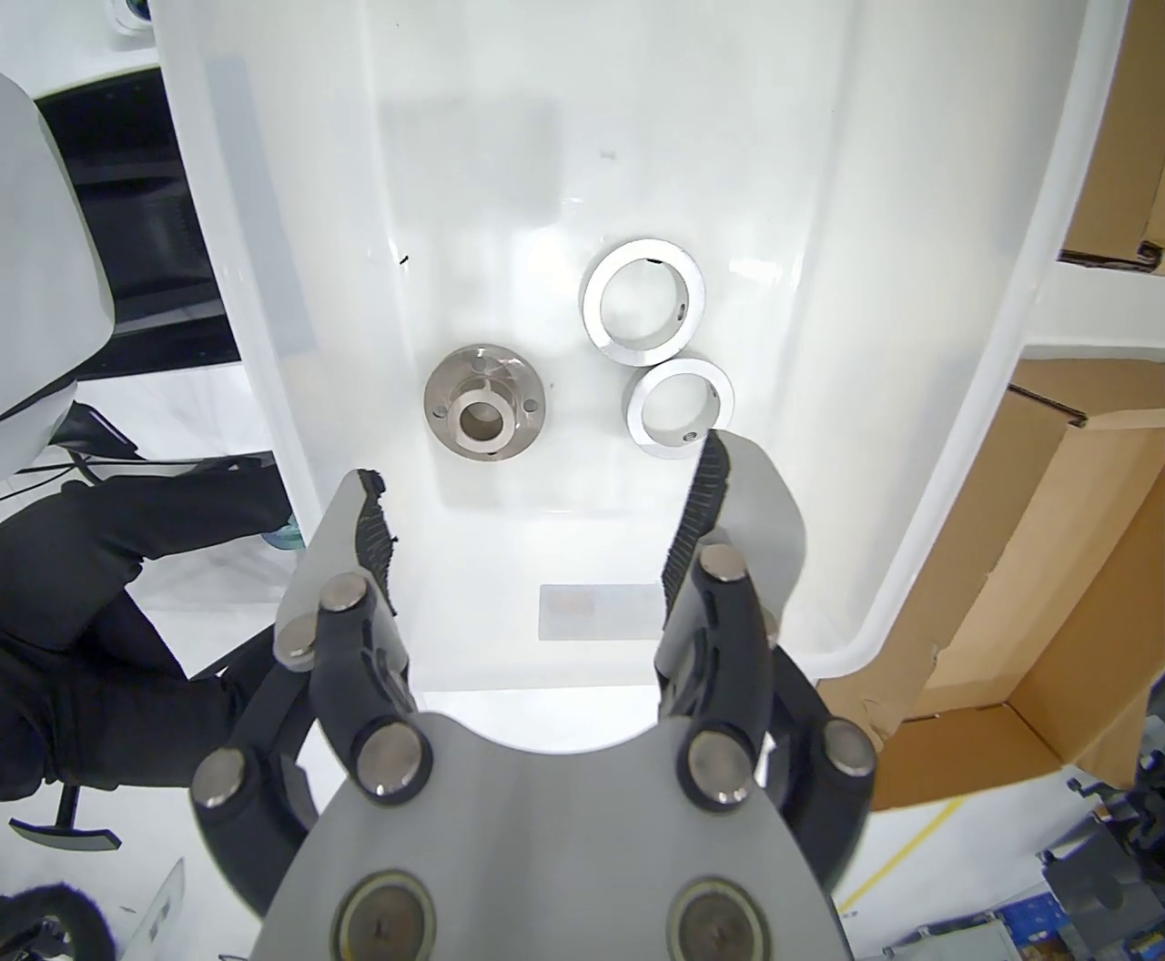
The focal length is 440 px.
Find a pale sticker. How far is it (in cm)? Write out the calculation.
Position in the image: (599, 612)
Opposite edges: (600, 584), (601, 640)
Apparent span = √((601 - 600)² + (640 - 584)²) = 56 px
Physical span ≈ 2.5 cm
Depth = focal length · physical span / apparent span = 440 · 2.5 / 56 = 19.6 cm
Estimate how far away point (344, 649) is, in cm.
7.4
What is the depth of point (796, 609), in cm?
18.2
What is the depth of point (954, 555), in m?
0.198
